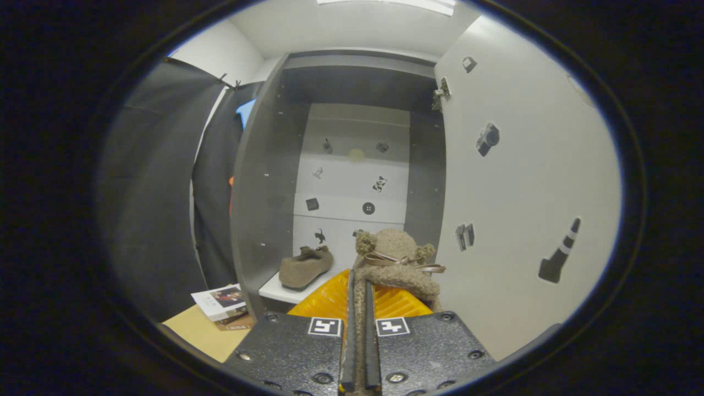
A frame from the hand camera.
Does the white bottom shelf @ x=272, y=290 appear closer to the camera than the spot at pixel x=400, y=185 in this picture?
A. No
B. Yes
B

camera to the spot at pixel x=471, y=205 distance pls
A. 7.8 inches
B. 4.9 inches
A

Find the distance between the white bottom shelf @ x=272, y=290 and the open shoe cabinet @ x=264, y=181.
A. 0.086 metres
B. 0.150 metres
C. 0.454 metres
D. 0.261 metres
D

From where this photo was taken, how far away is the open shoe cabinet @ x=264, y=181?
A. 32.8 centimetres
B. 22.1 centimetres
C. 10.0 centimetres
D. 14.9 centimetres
A

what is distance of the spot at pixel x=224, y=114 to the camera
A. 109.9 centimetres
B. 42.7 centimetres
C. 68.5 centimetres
C

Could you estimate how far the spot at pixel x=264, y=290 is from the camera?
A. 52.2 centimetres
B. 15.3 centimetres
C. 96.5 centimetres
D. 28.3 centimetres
D

